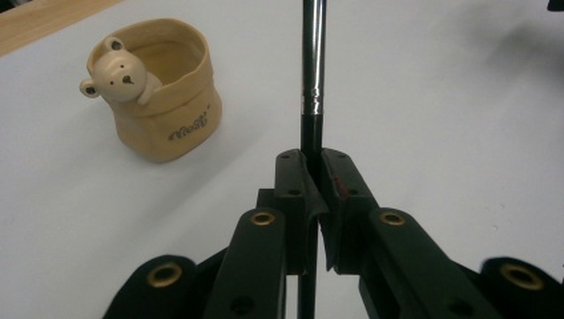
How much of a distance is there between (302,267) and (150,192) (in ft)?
0.60

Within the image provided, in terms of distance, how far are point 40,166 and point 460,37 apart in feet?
1.48

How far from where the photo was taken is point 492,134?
281mm

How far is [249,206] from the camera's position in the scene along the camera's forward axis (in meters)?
0.23

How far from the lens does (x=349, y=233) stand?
0.08 m

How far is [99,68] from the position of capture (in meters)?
0.15

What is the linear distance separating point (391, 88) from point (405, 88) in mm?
15

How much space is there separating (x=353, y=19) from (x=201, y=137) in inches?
9.46

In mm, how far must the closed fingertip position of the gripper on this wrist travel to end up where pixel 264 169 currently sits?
133

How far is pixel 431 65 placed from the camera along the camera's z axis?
320mm

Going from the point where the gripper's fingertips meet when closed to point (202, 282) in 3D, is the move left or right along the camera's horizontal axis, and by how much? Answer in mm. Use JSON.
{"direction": "left", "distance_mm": 27}

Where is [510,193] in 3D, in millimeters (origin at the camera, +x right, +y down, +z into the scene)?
(201, 30, 252)

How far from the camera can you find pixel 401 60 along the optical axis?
0.32 m

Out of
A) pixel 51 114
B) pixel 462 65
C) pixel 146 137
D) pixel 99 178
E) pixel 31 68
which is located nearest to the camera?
pixel 146 137

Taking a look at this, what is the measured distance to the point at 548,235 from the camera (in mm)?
236

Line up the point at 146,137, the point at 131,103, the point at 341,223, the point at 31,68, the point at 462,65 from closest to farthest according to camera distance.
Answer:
the point at 341,223, the point at 131,103, the point at 146,137, the point at 31,68, the point at 462,65

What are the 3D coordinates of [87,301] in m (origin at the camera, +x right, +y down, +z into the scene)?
(-0.128, 0.092, 0.187)

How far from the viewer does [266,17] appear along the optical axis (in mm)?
337

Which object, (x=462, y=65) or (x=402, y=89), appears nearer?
(x=402, y=89)

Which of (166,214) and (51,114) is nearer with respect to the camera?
(166,214)

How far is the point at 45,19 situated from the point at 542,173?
0.55 meters

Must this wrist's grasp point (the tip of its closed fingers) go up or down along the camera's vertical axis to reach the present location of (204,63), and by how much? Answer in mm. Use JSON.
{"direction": "up", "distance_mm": 72}

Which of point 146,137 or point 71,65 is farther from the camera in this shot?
point 71,65

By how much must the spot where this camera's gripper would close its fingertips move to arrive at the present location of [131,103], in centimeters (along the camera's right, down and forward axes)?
(-10.1, -4.2, 6.1)

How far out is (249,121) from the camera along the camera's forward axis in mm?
266

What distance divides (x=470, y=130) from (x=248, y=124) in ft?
0.71

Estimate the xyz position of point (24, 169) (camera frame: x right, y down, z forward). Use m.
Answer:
(-0.205, 0.008, 0.228)
